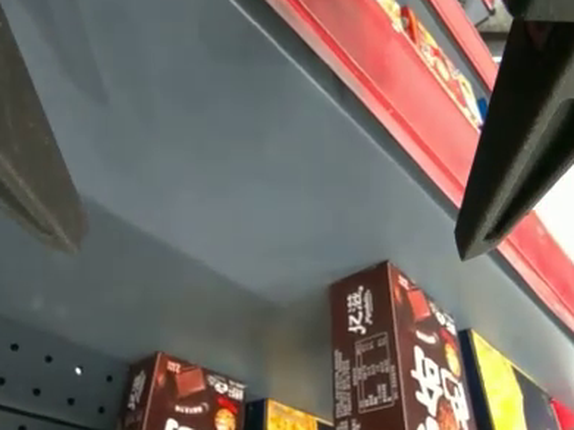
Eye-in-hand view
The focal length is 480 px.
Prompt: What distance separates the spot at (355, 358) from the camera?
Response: 0.256m

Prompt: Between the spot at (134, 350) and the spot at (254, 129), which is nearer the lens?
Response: the spot at (254, 129)

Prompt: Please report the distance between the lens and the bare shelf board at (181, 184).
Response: 0.244m

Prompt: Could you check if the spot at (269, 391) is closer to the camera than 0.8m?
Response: yes

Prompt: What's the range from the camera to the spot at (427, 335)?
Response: 0.277m

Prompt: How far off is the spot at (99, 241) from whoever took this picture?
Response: 0.276m

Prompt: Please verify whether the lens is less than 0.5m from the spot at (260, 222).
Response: yes

